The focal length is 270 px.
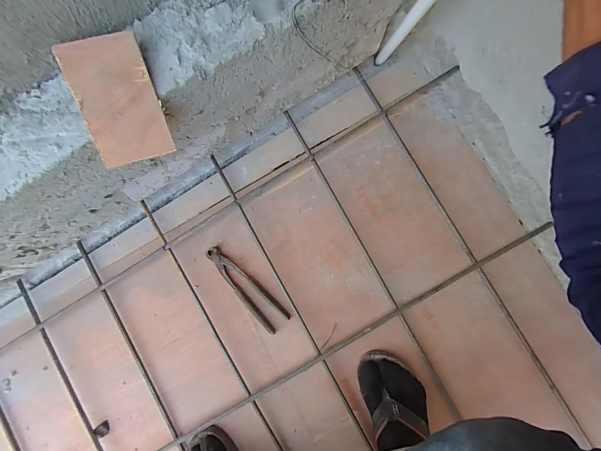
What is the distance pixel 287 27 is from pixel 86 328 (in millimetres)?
692

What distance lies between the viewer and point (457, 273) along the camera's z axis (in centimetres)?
53.1

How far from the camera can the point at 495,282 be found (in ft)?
1.769

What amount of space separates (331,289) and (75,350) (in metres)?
0.569

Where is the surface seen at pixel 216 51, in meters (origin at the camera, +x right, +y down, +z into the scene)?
(-0.101, -0.209, 0.324)

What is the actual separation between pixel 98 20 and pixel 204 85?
12.0 centimetres

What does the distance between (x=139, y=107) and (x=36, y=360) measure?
632 mm

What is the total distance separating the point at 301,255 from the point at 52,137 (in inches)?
16.70

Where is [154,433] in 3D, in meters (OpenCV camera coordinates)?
(-0.314, 0.446, 0.578)

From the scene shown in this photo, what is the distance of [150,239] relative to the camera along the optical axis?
592 mm

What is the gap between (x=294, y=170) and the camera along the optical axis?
0.587 meters

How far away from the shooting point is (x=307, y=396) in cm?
55.5

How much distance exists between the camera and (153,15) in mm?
317

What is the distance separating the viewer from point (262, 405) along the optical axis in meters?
0.556

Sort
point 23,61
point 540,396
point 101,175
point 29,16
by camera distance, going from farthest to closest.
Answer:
point 540,396 > point 101,175 > point 23,61 > point 29,16

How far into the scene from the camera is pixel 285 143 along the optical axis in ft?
1.914

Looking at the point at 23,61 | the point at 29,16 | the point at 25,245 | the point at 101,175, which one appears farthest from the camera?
the point at 25,245

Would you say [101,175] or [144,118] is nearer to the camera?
[144,118]

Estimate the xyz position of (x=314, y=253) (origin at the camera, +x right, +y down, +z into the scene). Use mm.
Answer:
(29, 59, 571)

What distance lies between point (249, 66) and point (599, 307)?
0.424 m

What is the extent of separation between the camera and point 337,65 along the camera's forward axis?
48.1cm

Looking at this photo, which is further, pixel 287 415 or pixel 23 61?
pixel 287 415

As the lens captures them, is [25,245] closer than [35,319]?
Yes
